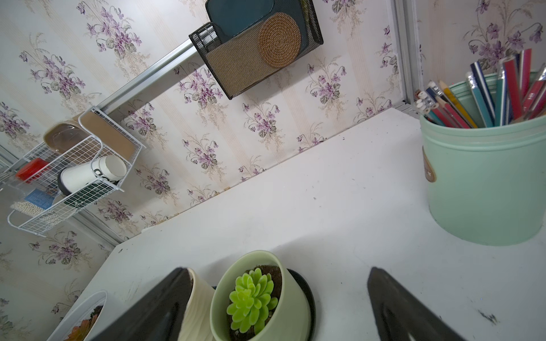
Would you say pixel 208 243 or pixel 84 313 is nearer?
pixel 84 313

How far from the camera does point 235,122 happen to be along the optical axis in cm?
61.9

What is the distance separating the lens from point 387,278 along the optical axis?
0.267 feet

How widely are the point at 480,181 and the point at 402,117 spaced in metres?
0.361

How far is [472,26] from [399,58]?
0.186m

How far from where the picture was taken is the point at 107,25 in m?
0.489

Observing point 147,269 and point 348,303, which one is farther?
point 147,269

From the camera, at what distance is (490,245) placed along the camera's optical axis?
231mm

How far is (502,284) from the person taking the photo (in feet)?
0.667

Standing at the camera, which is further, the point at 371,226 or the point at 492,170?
the point at 371,226

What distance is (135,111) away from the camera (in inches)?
23.21

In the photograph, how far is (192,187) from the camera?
0.719m

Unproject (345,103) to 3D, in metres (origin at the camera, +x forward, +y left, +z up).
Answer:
(0.604, -0.223, 0.195)

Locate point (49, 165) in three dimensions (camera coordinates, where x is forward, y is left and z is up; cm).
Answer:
(51.8, 61.0, 1.0)

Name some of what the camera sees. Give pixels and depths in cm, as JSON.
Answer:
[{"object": "green pot", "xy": [291, 310], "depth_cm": 21.2}]

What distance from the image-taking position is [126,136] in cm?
57.9

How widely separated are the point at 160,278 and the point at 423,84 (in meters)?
0.861

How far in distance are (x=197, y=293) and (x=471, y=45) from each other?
641 millimetres
